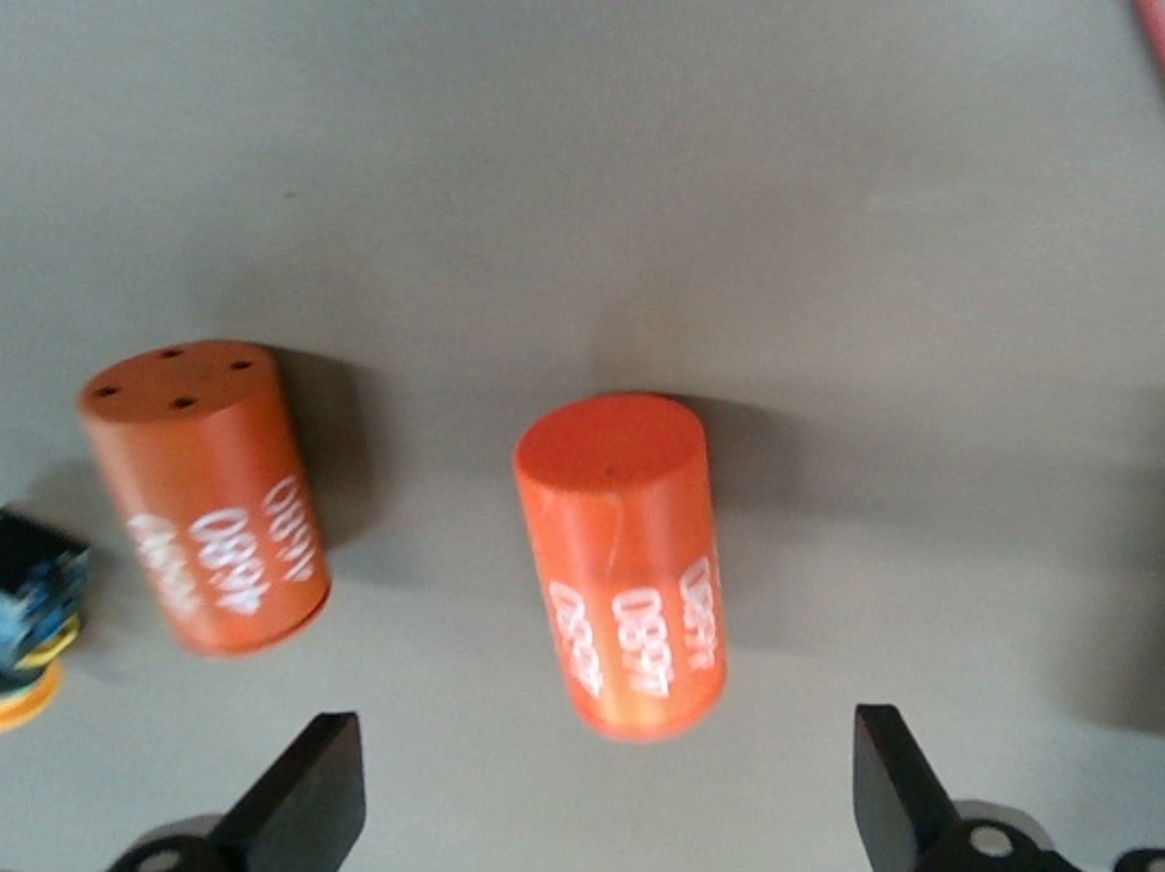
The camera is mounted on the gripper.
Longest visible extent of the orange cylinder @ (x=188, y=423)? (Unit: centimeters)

8.7

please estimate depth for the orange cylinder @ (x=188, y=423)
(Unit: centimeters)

20.2

